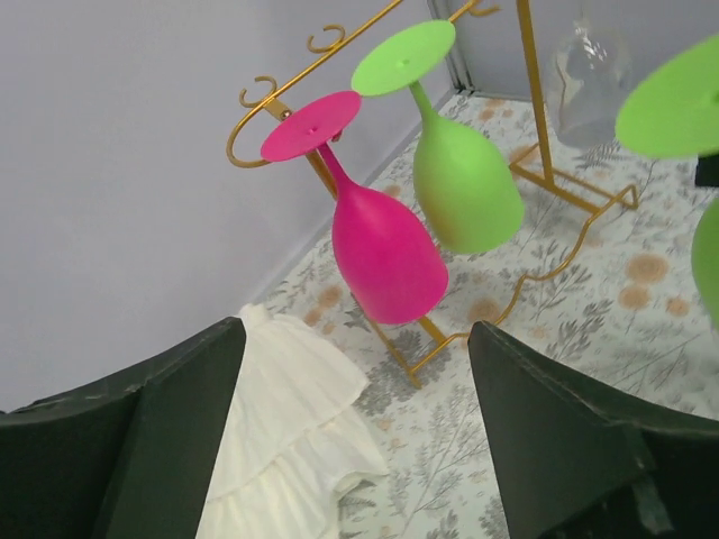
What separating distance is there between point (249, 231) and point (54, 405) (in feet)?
2.152

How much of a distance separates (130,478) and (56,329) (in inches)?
24.05

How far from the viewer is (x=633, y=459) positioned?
6.1 centimetres

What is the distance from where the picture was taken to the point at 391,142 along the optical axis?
2.773 ft

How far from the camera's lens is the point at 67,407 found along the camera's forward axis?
0.244ft

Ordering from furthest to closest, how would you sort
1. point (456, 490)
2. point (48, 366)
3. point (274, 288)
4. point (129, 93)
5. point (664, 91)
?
point (274, 288), point (48, 366), point (129, 93), point (456, 490), point (664, 91)

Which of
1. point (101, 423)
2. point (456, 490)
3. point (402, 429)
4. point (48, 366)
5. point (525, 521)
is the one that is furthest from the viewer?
point (48, 366)

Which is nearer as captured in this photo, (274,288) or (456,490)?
(456,490)

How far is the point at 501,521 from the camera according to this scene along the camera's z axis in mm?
397

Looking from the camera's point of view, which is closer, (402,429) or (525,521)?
(525,521)

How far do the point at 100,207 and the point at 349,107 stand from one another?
430 millimetres

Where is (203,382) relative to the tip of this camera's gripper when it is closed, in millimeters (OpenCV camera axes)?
(-38, 10, -34)

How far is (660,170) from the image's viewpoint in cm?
54.4

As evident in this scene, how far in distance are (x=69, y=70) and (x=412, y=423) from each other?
0.554 m

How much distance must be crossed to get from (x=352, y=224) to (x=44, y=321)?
481 mm

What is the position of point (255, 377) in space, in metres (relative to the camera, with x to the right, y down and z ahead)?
(-0.137, 0.131, 0.560)

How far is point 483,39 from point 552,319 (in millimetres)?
562

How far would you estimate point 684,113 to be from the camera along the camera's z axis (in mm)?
180

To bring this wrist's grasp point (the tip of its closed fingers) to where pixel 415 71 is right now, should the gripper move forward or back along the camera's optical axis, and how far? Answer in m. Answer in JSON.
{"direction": "forward", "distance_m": 0.117}

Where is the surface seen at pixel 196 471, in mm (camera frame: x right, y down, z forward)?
(-43, 50, 111)

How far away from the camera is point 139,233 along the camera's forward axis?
0.598 meters

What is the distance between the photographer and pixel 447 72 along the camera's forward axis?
874 millimetres

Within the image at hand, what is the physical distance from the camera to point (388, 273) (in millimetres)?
326

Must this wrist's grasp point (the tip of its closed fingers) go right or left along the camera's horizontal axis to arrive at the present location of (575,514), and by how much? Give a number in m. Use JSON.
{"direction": "right", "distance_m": 0.042}

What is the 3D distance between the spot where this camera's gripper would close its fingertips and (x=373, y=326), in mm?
449

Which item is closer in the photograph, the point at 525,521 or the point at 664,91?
the point at 525,521

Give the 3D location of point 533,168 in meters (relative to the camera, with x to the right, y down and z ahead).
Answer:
(0.251, -0.157, 0.640)
